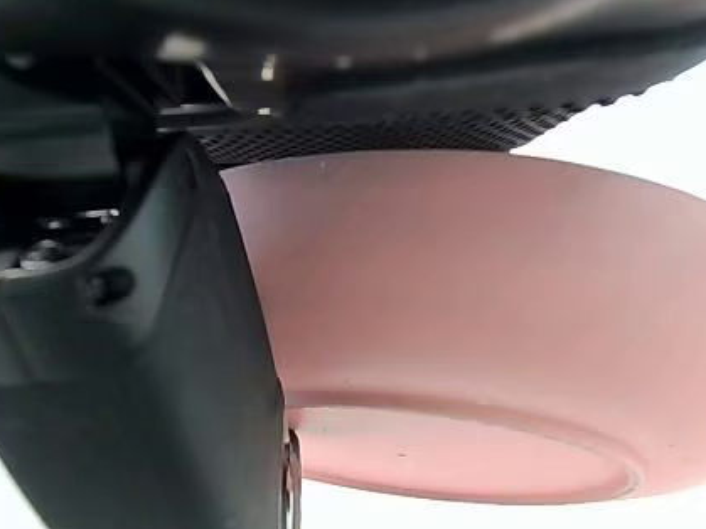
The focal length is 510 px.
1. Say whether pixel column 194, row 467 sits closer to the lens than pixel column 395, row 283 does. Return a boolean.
true
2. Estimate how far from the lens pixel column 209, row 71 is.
0.055 meters
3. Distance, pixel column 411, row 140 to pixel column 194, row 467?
0.060 meters
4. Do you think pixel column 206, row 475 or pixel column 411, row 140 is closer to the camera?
pixel column 206, row 475
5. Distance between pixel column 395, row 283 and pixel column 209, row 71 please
0.045 meters
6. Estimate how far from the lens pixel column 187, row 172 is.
0.062 meters
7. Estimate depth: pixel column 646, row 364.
0.092 meters
